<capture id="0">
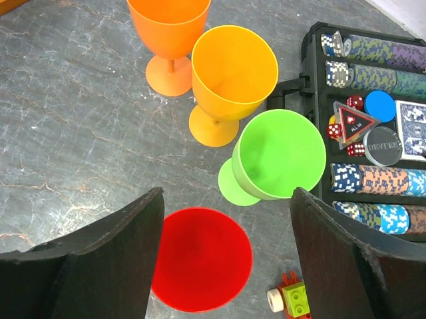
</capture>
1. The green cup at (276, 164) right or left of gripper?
right
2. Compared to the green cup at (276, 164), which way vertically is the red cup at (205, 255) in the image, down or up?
down
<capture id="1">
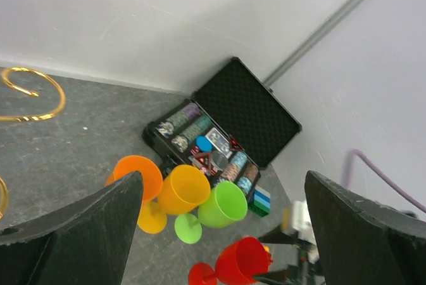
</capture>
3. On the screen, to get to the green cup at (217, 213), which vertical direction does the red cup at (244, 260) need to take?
up
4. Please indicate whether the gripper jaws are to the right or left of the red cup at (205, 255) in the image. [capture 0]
right
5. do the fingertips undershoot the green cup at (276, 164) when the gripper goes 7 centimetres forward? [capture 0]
Yes.
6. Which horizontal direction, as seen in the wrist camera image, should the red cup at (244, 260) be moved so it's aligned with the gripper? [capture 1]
left
